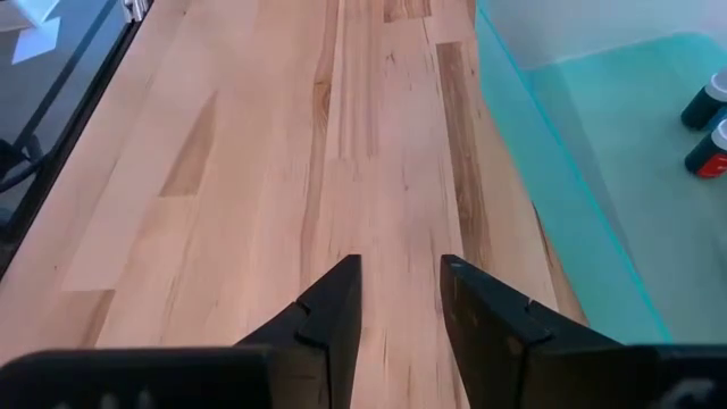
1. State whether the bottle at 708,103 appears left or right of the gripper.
For the bottle at 708,103, it's right.
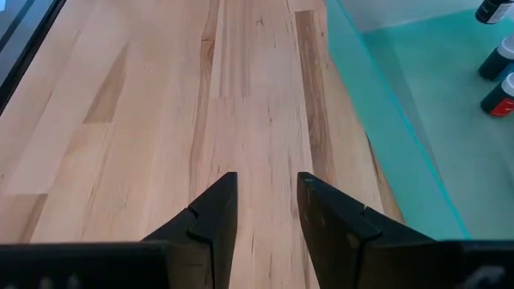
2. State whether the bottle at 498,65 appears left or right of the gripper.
For the bottle at 498,65, it's right.
